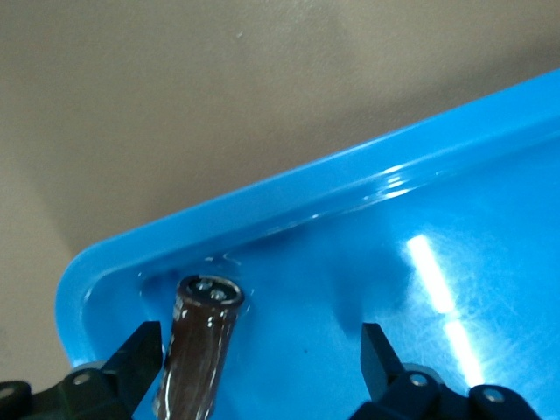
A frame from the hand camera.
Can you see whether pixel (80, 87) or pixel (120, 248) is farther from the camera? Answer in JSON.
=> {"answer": "pixel (80, 87)"}
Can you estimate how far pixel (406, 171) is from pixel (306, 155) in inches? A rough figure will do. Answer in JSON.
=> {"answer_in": 2}
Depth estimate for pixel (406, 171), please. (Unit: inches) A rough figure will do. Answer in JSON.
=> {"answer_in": 5}
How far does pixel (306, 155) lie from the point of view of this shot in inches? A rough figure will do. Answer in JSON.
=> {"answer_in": 6}
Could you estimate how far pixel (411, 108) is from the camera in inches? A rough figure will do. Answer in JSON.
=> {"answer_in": 6}
